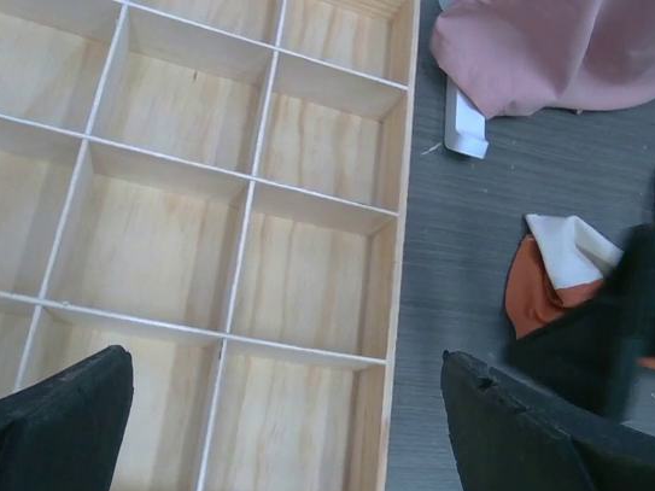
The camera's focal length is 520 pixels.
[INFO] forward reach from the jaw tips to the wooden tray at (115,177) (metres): 0.215
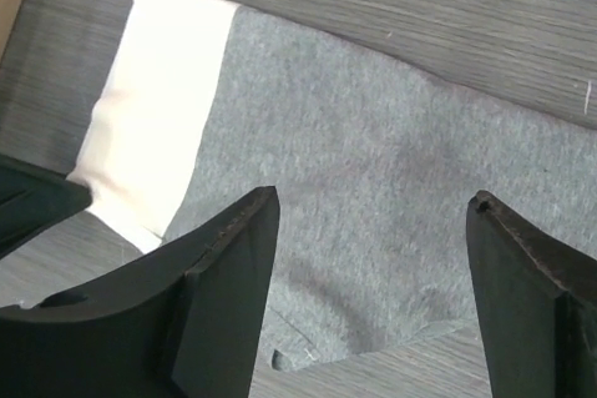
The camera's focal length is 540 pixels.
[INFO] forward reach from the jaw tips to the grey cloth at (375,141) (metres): 0.100
